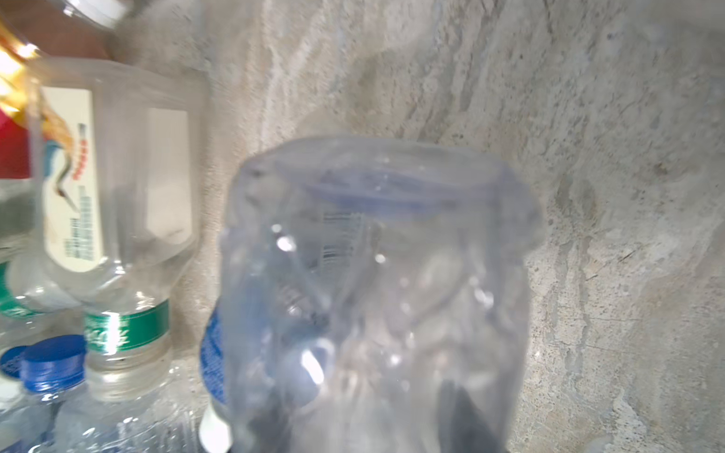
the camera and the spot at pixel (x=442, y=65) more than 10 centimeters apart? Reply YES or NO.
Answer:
YES
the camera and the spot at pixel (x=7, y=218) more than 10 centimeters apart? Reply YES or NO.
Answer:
YES
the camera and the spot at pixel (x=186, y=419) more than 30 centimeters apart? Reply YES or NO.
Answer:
NO
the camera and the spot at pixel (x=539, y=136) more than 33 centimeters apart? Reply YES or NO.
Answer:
NO
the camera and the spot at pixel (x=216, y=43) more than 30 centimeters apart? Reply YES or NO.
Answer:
NO
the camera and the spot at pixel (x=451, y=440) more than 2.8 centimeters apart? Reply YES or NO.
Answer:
YES
